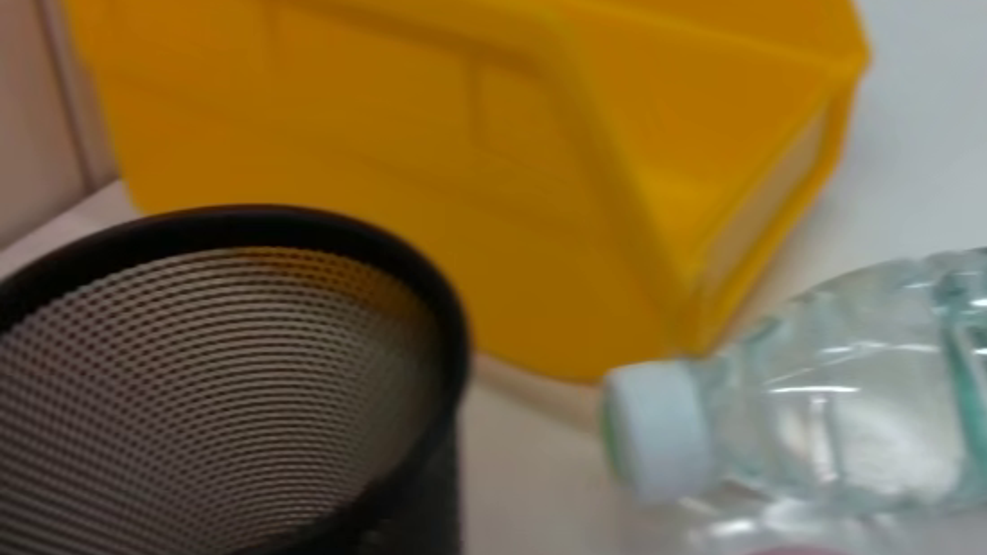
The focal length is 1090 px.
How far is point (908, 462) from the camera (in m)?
0.253
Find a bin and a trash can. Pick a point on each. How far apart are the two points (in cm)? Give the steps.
Bin: pixel (548, 42), depth ~ 23.1 cm
Trash can: pixel (234, 383), depth ~ 20.9 cm
Gap in the image plane ~ 9.1 cm
Depth gap = 23.1 - 20.9 = 2.2 cm
Distance = sqrt(gap in the image plane**2 + depth gap**2) = sqrt(9.1**2 + 2.2**2) = 9.4 cm
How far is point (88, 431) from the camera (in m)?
0.194
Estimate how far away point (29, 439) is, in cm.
18.4
